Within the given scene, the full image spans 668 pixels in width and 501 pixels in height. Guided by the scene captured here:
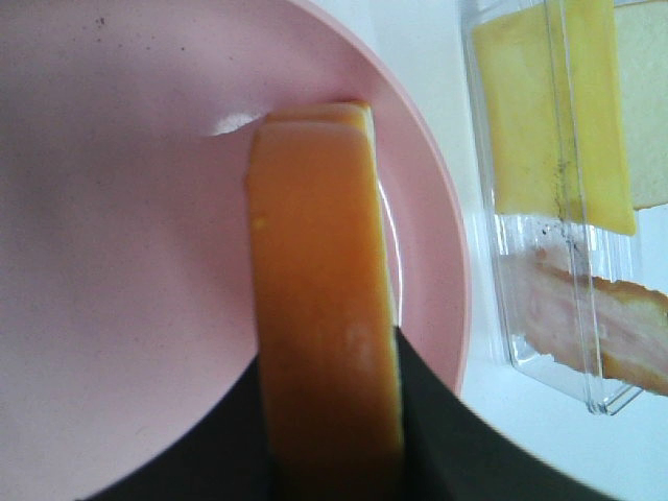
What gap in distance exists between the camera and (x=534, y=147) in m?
0.215

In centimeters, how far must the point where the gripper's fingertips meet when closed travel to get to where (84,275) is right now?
7.7

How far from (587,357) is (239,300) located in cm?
14.7

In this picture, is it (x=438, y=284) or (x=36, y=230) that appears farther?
(x=438, y=284)

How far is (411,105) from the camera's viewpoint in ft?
0.707

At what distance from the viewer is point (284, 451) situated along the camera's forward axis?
0.224ft

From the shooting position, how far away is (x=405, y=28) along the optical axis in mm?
211

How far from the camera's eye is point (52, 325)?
0.473 ft

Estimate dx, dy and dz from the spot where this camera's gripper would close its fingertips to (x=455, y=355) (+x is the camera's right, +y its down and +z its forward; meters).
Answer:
(0.048, 0.018, 0.081)

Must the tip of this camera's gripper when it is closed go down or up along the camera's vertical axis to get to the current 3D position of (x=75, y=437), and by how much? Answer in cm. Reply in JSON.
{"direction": "down", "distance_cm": 2.8}

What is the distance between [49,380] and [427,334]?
0.433 ft

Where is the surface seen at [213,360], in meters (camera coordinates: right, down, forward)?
(-0.039, 0.044, 0.171)

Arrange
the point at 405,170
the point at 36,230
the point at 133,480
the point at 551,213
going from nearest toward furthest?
the point at 133,480 < the point at 36,230 < the point at 405,170 < the point at 551,213

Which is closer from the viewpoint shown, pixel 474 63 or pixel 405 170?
pixel 405 170

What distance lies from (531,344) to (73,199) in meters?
0.208

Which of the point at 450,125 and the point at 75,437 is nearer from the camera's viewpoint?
the point at 75,437

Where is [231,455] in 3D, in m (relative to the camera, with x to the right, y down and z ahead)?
(-0.013, 0.030, 0.069)

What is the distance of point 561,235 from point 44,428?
7.67 inches

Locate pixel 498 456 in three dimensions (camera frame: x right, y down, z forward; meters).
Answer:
(0.022, 0.030, 0.068)

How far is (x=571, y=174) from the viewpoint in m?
0.201

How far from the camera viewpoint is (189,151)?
0.161 m

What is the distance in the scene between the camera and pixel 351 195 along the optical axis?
0.236ft

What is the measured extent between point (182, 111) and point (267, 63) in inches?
1.22

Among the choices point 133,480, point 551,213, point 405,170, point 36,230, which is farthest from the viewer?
point 551,213

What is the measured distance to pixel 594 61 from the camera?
18.0 centimetres

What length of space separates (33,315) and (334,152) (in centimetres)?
11.1

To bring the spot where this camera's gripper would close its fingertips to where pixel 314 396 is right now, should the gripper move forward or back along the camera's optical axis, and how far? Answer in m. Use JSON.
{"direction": "back", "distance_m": 0.053}
